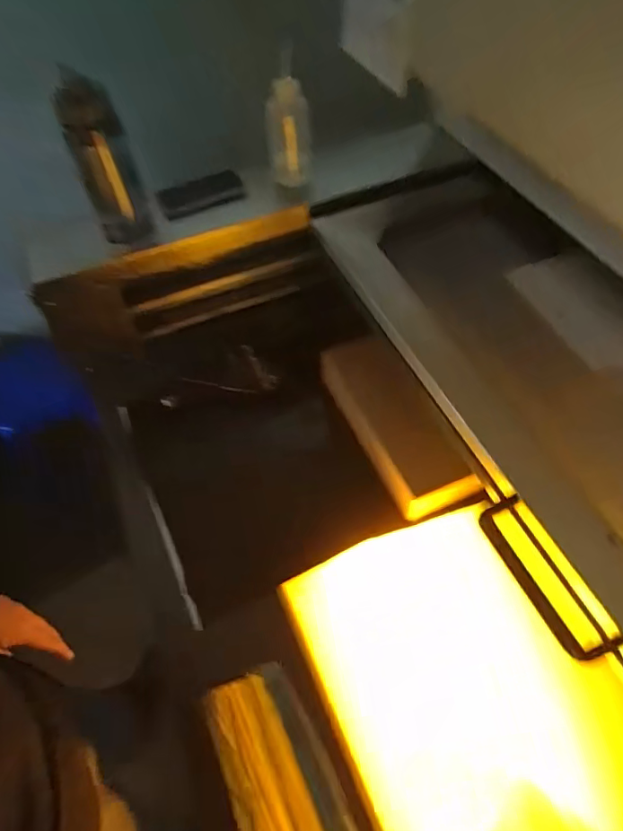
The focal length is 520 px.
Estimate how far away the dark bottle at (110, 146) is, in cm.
83.0
